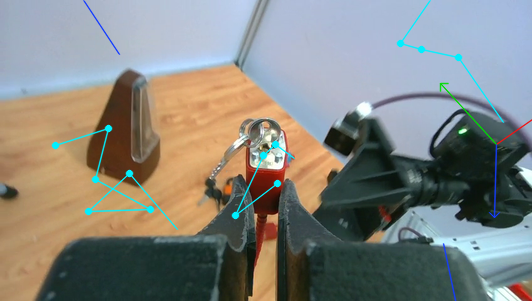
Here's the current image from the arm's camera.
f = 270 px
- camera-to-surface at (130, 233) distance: 441 mm.
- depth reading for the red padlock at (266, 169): 117 mm.
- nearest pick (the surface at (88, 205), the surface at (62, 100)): The surface at (88, 205).
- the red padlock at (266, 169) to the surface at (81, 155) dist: 515 mm.
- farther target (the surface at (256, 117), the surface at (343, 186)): The surface at (256, 117).
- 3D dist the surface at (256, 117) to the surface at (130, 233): 467 mm.
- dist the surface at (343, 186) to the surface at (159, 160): 426 mm.
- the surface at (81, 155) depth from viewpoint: 497 mm.
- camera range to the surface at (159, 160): 558 mm.
